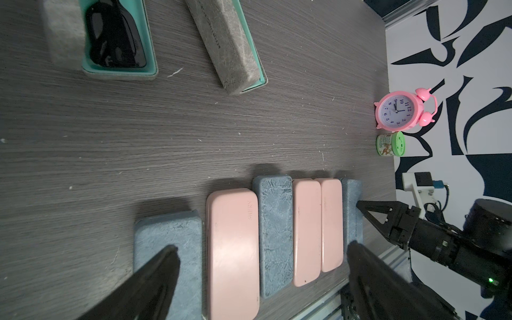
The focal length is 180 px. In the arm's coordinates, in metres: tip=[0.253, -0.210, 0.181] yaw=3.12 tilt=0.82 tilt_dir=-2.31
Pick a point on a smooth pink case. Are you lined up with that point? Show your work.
Smooth pink case: at (232, 206)
Where the gripper would land if lowered vertically: (191, 214)
Error right in the picture ≈ 0.048 m
Error up in the picture ≈ 0.005 m
Picture right, in the arm's axes = (cos(yaw), sin(yaw)) = (cos(3.12), sin(3.12)) = (-1.000, 0.022)
Picture up, in the arm's axes = (-sin(yaw), cos(yaw)) = (-0.022, -1.000)
Move = error right × picture right + error up × picture up = 0.048 × (-1.000, 0.022) + 0.005 × (-0.022, -1.000) = (-0.048, -0.004) m
Goal = tip + move = (0.253, -0.210) + (-0.048, -0.004) = (0.205, -0.214) m
Length of the move = √((-0.048)² + (-0.004)²) = 0.048 m
Lined up (within 0.02 m)? 0.048 ≥ 0.02, so no
